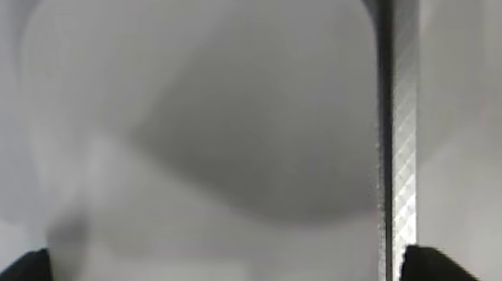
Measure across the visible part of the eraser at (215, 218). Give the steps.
Physical size ≈ 5.9 cm
Edges: (49, 218), (377, 218)
Size in the image = 377 - 49 = 328 px
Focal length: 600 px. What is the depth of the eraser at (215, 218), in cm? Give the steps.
Depth = focal length * physical size / size in the image = 600 * 5.9 / 328 = 10.8 cm
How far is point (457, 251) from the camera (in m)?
0.154
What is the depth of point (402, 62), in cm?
13.2
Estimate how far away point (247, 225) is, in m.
0.107
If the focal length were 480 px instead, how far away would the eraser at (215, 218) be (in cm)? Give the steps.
Depth = focal length * physical size / size in the image = 480 * 5.9 / 328 = 8.6 cm
